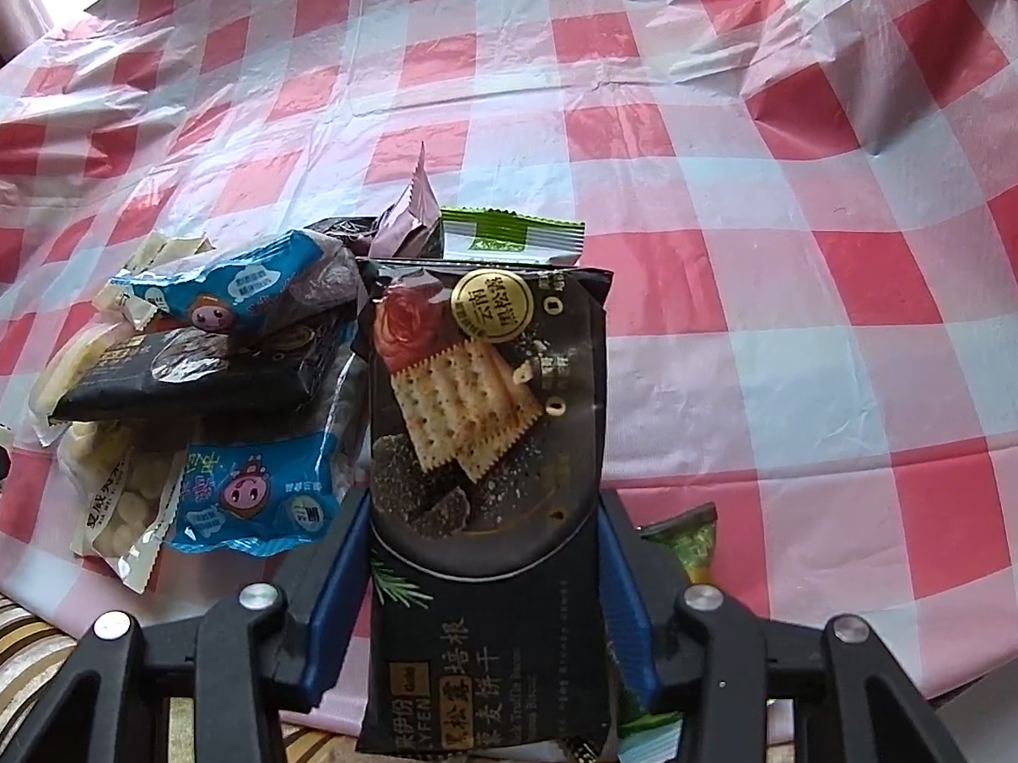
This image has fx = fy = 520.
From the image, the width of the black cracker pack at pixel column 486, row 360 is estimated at 4.8 cm.
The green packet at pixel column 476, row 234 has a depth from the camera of 19.6 cm.
